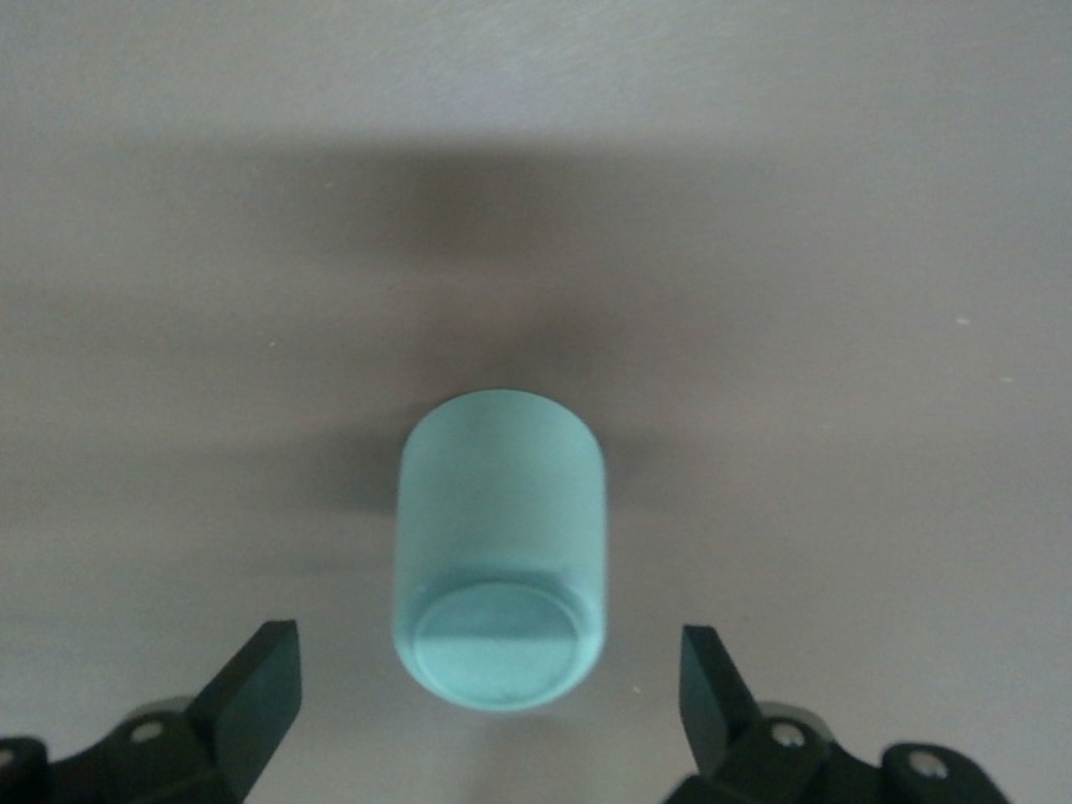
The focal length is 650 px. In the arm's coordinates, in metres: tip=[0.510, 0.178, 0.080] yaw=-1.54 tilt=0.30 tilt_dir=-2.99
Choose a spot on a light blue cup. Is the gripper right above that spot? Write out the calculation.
Light blue cup: pixel (499, 545)
Spot straight below the gripper: (497, 630)
Error right in the picture ≈ 0.001 m
Error up in the picture ≈ 0.023 m
Picture right, in the arm's axes = (cos(yaw), sin(yaw)) = (cos(-1.54), sin(-1.54)) = (0.031, -1.000)
Picture up, in the arm's axes = (-sin(yaw), cos(yaw)) = (1.000, 0.031)
Move = error right × picture right + error up × picture up = 0.001 × (0.031, -1.000) + 0.023 × (1.000, 0.031) = (0.023, 0.000) m
New position = tip + move = (0.510, 0.178) + (0.023, 0.000) = (0.533, 0.178) m
Distance to move = √(0.023² + 0.000²) = 0.023 m
Lined up (within 0.02 m)? 0.023 ≥ 0.02, so no
